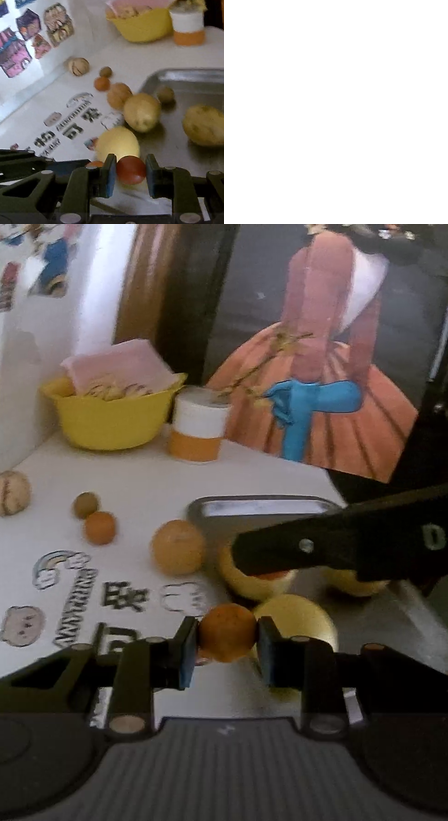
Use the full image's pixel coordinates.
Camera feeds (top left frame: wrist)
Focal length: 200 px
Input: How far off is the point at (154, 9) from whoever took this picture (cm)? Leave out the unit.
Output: 44.1
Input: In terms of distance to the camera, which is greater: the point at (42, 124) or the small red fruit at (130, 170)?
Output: point at (42, 124)
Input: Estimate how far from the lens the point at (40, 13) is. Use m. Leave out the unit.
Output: 0.425
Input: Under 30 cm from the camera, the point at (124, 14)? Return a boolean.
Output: false
